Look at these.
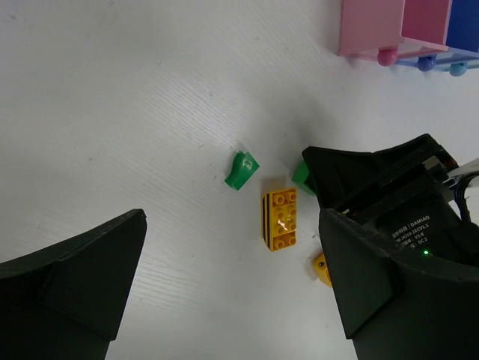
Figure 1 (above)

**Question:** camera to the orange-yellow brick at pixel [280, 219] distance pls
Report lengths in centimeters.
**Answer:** approx. 29.1 centimetres

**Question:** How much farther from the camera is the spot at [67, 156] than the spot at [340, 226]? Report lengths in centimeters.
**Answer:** approx. 8.9 centimetres

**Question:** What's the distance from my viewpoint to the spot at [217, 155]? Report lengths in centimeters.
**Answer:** approx. 26.6 centimetres

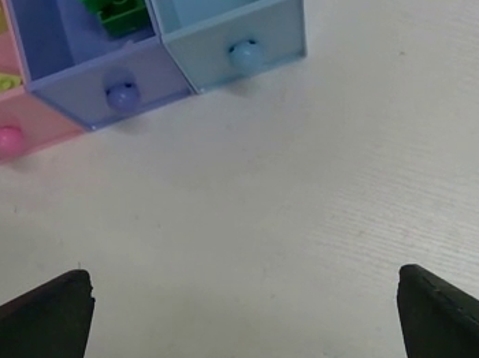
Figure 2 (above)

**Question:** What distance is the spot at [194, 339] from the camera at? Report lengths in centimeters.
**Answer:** approx. 31.5 centimetres

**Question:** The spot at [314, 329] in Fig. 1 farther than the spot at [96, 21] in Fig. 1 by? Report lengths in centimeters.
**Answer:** approx. 18.4 centimetres

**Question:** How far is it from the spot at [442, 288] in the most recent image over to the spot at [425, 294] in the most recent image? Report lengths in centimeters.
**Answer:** approx. 0.4 centimetres

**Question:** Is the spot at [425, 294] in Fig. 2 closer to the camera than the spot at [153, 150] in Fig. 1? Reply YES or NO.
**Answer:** YES

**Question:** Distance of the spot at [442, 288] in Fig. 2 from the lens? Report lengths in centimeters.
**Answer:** approx. 11.7 centimetres

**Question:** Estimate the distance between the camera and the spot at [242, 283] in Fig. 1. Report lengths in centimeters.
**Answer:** approx. 30.9 centimetres

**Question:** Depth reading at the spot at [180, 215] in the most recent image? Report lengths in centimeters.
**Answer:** approx. 33.2 centimetres

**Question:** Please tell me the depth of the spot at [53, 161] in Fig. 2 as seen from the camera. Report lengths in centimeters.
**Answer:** approx. 35.3 centimetres

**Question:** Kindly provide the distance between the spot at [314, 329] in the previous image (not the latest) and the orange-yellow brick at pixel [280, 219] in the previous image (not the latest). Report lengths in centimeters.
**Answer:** approx. 19.1 centimetres

